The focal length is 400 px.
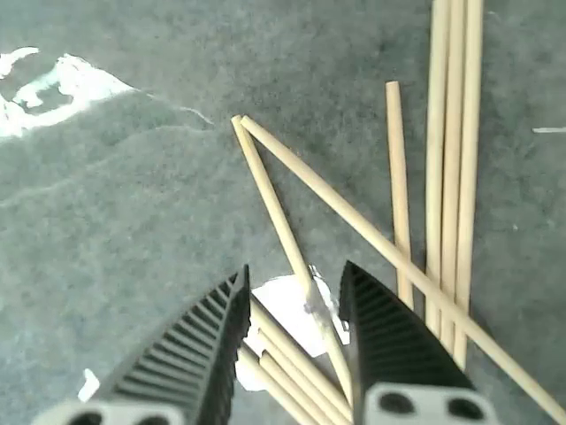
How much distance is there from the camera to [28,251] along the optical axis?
190 mm

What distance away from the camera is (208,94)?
16.8cm

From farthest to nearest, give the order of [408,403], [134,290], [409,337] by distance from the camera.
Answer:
[134,290], [409,337], [408,403]

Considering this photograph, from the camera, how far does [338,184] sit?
6.65 inches

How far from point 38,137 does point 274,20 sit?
0.381ft

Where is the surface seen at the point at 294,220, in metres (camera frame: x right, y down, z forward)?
(0.005, 0.003, 0.173)

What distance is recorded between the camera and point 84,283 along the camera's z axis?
7.44 inches

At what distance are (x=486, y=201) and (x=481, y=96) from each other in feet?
0.136

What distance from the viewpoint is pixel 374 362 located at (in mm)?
85

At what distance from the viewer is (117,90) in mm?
172

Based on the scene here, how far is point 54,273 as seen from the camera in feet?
0.623

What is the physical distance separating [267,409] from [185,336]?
117 millimetres

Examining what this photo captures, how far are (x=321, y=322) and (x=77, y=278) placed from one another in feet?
0.381

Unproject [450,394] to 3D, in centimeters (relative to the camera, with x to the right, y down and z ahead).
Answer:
(3.2, 3.4, 7.6)

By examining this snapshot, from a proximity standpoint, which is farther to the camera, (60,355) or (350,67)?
(60,355)

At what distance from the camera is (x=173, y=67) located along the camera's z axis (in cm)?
16.8

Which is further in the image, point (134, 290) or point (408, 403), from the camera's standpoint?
point (134, 290)

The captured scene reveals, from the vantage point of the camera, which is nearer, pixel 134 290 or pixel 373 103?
pixel 373 103

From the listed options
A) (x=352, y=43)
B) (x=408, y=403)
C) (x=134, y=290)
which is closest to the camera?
(x=408, y=403)

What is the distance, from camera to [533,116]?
0.156 m

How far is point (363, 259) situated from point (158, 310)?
98mm

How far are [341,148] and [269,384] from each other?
11.2 centimetres

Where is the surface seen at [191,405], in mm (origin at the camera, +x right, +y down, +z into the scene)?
(-17, 36, 75)
